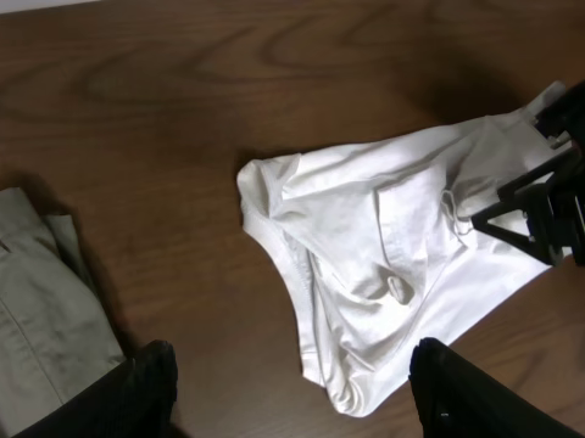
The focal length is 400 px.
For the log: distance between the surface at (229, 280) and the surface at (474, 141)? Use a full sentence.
Between the surface at (229, 280) and the surface at (474, 141), the distance is 33.4 centimeters.

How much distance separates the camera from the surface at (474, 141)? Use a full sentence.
The estimated depth of the surface at (474, 141) from the camera is 47.8 centimeters.

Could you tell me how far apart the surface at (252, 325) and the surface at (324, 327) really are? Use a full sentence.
Measured point to point, the surface at (252, 325) and the surface at (324, 327) are 6.9 centimeters apart.

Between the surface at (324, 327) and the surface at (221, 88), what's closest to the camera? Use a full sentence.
Depth-wise, of the surface at (324, 327) and the surface at (221, 88), the nearer is the surface at (324, 327).

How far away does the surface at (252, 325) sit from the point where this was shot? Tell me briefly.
The depth of the surface at (252, 325) is 38.2 centimeters.

